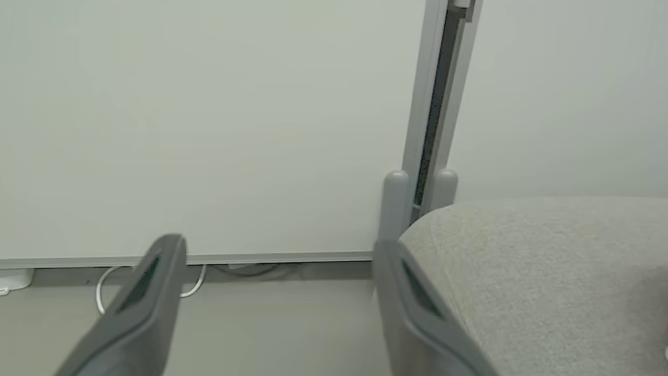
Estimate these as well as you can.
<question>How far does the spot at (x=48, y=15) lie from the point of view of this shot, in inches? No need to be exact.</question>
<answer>approx. 24 inches</answer>
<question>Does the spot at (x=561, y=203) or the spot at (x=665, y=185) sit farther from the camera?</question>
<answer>the spot at (x=665, y=185)</answer>
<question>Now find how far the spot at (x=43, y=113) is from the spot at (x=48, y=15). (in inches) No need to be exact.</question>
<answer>approx. 6 inches</answer>
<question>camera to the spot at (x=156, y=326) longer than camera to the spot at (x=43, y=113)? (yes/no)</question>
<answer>no</answer>
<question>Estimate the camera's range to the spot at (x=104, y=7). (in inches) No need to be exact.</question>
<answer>approx. 24 inches</answer>
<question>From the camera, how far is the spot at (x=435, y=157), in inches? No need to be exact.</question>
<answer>approx. 31 inches</answer>
